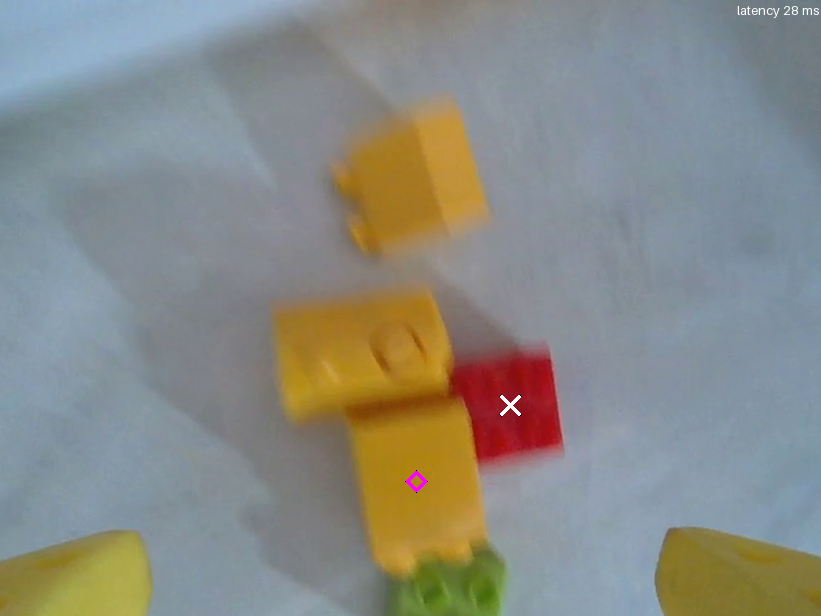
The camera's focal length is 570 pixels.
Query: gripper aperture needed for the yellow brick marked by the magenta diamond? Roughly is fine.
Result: roughly 0.03 meters
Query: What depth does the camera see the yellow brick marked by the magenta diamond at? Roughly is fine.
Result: roughly 0.15 meters
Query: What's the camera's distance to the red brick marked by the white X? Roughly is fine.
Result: roughly 0.16 meters
